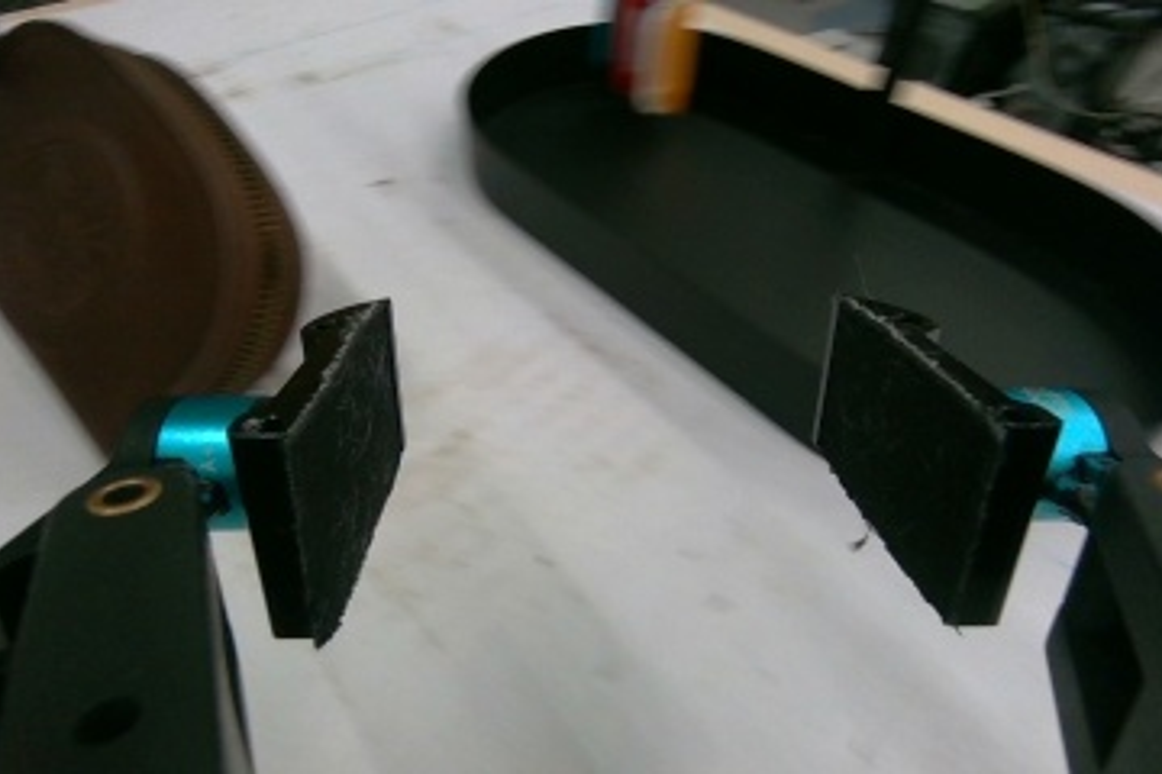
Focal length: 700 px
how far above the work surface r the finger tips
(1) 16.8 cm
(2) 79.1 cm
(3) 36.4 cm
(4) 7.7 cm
4

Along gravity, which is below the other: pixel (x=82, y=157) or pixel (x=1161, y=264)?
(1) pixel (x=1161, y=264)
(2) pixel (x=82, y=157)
1

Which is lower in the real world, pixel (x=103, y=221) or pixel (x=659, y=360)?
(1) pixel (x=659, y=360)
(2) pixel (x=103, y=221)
1

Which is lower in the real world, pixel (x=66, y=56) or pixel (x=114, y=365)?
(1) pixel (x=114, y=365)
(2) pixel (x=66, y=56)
1

